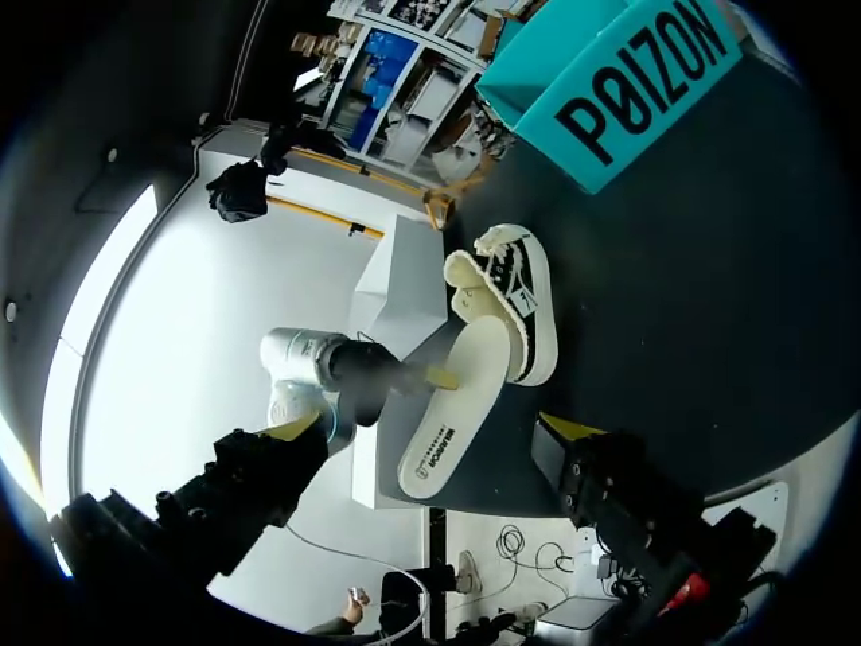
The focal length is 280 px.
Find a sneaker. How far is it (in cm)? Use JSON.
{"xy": [503, 281], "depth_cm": 33.7}
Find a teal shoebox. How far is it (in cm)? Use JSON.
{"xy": [602, 115], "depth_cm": 21.3}
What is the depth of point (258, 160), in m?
1.70
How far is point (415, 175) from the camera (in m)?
2.32
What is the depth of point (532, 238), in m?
0.39
